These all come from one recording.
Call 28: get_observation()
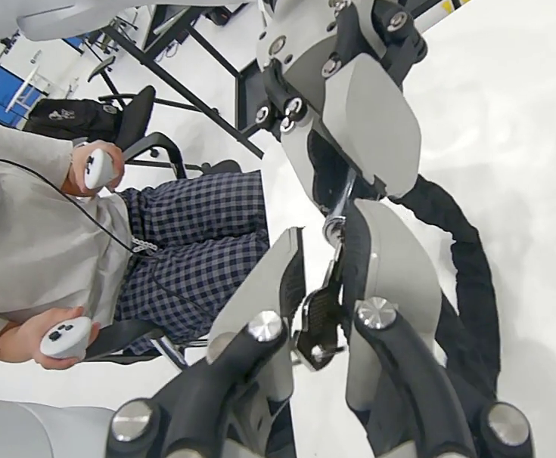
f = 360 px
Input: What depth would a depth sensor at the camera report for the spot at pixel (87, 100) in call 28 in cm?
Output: 204.9cm
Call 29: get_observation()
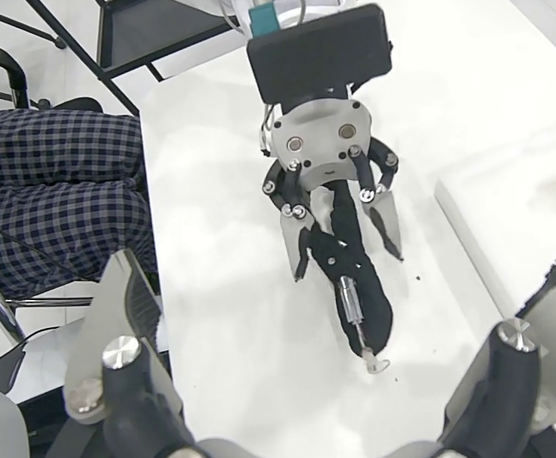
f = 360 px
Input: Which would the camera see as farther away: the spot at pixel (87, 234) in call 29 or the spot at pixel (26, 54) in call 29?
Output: The spot at pixel (26, 54) in call 29
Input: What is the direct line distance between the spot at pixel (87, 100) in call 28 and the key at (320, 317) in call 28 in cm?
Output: 230.0cm
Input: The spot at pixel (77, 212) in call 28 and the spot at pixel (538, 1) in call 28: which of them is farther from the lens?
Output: The spot at pixel (77, 212) in call 28
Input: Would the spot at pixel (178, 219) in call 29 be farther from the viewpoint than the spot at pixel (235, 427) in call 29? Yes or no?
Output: Yes
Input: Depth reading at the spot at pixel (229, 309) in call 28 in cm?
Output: 9.4cm
